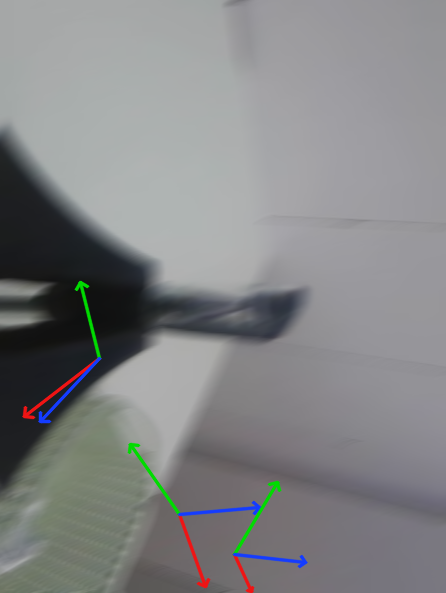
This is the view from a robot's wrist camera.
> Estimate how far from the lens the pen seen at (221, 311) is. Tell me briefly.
Depth: 10.4 centimeters.
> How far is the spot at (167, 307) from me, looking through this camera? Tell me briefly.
Maybe 10.7 centimeters.
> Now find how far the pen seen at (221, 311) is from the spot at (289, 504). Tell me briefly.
Close to 151.2 centimeters.
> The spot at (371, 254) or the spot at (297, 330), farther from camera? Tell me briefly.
The spot at (297, 330), I'd say.
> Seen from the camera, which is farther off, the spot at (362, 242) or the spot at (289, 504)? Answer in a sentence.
That's the spot at (289, 504).
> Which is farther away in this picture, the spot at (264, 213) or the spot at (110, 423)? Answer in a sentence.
The spot at (264, 213) is more distant.
